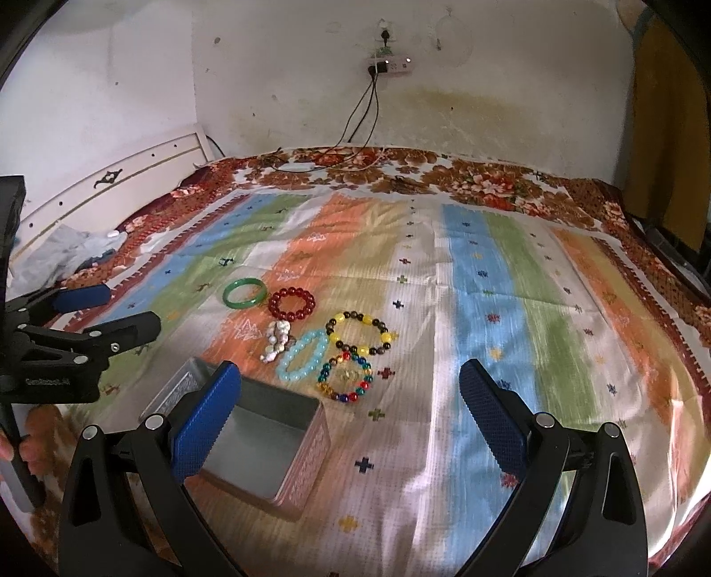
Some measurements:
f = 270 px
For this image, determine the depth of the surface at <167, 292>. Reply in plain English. Relative to the camera, the surface at <167, 292> sits at a depth of 0.42 m.
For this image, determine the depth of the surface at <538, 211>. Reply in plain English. Relative to the camera, the surface at <538, 211> sits at a depth of 0.70 m.
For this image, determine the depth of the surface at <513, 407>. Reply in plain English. Relative to the camera, the surface at <513, 407> sits at a depth of 0.07 m.
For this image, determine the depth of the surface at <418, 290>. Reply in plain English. Relative to the camera, the surface at <418, 290> sits at a depth of 0.41 m.
